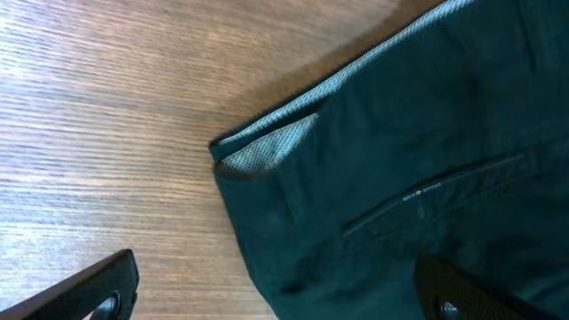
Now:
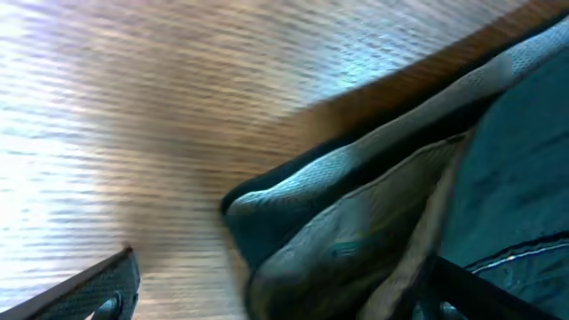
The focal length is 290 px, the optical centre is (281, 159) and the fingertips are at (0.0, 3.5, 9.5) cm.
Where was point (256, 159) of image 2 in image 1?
[228, 120]
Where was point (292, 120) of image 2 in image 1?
[247, 96]
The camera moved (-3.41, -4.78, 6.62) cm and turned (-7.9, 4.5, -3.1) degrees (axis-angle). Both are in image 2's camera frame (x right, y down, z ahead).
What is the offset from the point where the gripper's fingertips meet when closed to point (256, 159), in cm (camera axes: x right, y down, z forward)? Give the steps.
In image 1: (228, 120)
Lens distortion: small
Without the rotation = (228, 120) rotated by (7.9, -4.5, 3.1) degrees = (206, 74)
Parallax in y = 74 - 159 = -85 px
Pixels from centre = 74 - 159 = -85 px
Depth = (focal length * move down - pixels from centre * move ahead) / parallax = (290 * (-4.78) - (-85) * 6.62) / (-85) = (-1386.2 - (-562.7)) / (-85) = -823.5 / (-85) = 9.7 cm
Right of the camera = (x - centre x) * depth / focal length = (256 - 281) * 9.7 / 290 = -0.8 cm
Down from the camera = (y - centre y) * depth / focal length = (159 - 159) * 9.7 / 290 = 0.0 cm
Offset = (right, down, depth) - fingertips = (-0.8, 0.0, 9.7) - (0.0, 3.5, 9.5) = (-0.8, -3.5, 0.2) cm
If I closed now, would that point be between the fingertips? no
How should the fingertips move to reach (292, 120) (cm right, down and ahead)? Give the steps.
In image 1: (247, 96)
Lens distortion: small
Without the rotation = (247, 96) rotated by (7.9, -4.5, 3.1) degrees = (226, 49)
Parallax in y = 49 - 120 = -71 px
Pixels from centre = 49 - 159 = -110 px
Depth = (focal length * move down - pixels from centre * move ahead) / parallax = (290 * (-4.78) - (-110) * 6.62) / (-71) = (-1386.2 - (-728.2)) / (-71) = -658 / (-71) = 9.3 cm
Right of the camera = (x - centre x) * depth / focal length = (292 - 281) * 9.3 / 290 = 0.4 cm
Down from the camera = (y - centre y) * depth / focal length = (120 - 159) * 9.3 / 290 = -1.3 cm
Offset = (right, down, depth) - fingertips = (0.4, -1.3, 9.3) - (0.0, 3.5, 9.5) = (0.4, -4.8, -0.2) cm
If I closed now, would that point be between the fingertips? no
